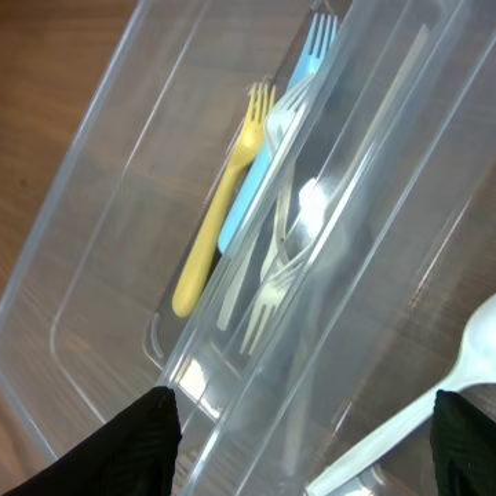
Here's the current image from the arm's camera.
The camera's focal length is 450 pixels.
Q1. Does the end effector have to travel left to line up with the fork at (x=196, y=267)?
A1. yes

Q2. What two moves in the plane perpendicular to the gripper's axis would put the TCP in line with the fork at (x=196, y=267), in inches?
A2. Move the gripper 2.8 inches left and 2.4 inches down.

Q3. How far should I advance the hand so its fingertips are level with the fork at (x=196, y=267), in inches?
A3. The fork at (x=196, y=267) is 7.3 inches ahead.

